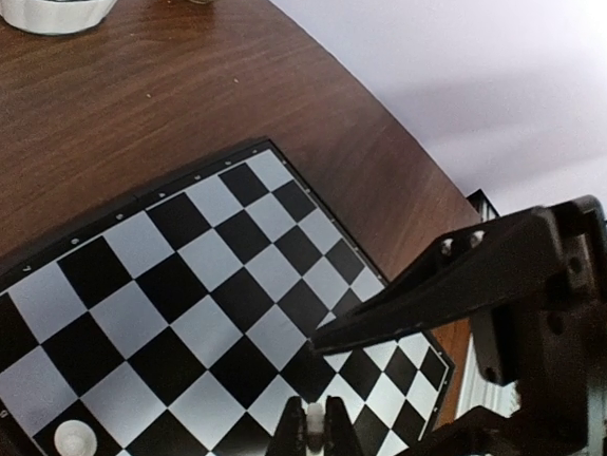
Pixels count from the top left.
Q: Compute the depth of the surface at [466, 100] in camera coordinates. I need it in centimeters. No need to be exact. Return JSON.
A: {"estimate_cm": 53}
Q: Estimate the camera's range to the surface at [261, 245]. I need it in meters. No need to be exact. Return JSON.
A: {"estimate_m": 0.24}
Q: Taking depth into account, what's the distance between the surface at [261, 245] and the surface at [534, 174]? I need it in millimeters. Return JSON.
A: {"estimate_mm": 549}
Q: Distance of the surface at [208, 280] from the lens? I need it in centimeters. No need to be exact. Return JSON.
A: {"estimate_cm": 21}
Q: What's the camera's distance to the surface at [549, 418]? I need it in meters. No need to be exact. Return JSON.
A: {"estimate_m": 0.10}
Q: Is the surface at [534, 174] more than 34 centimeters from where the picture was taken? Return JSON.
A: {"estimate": true}
